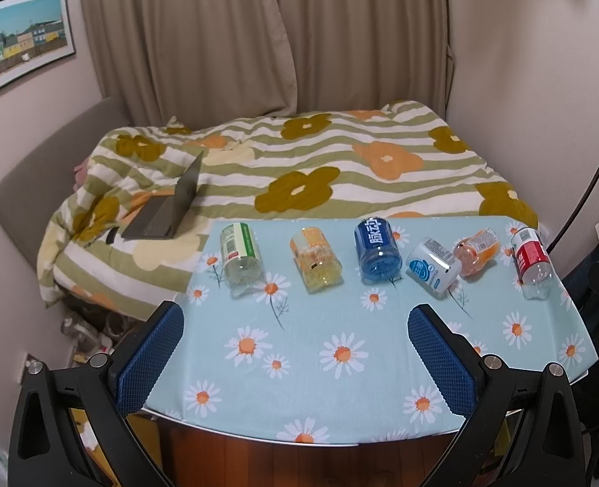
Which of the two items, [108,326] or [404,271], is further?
[108,326]

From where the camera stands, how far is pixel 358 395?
291 millimetres

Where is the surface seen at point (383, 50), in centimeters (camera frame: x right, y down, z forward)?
(51.4, -115.6, 124.2)

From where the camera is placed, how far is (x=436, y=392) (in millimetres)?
273

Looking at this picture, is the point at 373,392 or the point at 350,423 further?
the point at 373,392

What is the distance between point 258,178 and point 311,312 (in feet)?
2.395

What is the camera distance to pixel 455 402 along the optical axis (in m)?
0.069

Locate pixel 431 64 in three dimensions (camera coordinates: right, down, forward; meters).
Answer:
(0.819, -1.084, 1.214)

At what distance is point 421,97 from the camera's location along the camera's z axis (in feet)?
4.587

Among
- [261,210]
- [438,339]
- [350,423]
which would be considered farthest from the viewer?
[261,210]

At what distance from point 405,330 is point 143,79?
5.894 ft

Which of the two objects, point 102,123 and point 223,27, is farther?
point 102,123

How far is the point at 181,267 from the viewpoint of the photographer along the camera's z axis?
2.448 ft

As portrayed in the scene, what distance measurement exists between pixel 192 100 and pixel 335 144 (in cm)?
105.2

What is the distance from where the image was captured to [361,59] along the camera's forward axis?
1.258 m

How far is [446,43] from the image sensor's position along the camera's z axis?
3.390 ft

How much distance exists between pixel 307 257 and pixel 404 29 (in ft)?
5.312

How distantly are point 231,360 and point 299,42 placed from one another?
1508 millimetres

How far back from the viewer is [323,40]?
3.845 feet

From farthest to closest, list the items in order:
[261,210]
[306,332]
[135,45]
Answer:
[135,45] > [261,210] > [306,332]

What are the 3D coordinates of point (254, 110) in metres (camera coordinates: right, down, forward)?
(-0.268, -0.791, 1.433)

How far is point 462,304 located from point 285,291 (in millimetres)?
286

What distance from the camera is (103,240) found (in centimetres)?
81.5
